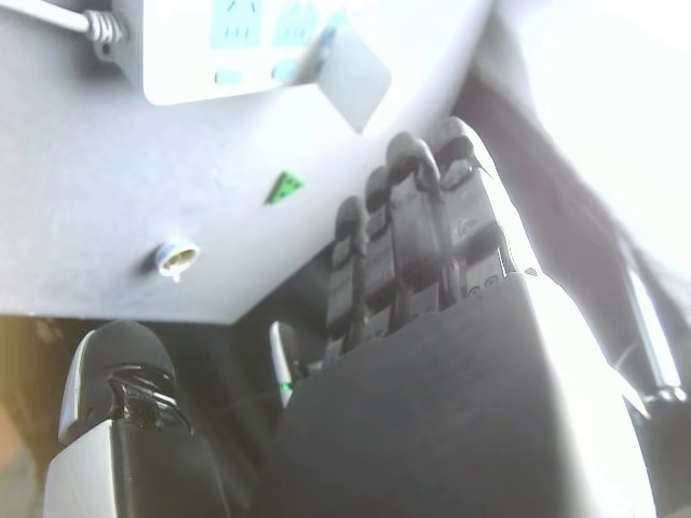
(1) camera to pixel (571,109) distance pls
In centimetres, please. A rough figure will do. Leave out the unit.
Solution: 55
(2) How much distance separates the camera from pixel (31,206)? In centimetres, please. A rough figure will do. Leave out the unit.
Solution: 22
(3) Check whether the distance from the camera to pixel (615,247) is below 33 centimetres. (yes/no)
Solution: no
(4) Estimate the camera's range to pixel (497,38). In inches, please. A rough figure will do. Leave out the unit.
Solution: 22
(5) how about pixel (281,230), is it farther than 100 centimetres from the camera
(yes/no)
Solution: no
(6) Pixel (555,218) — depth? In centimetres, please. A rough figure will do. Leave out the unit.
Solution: 68
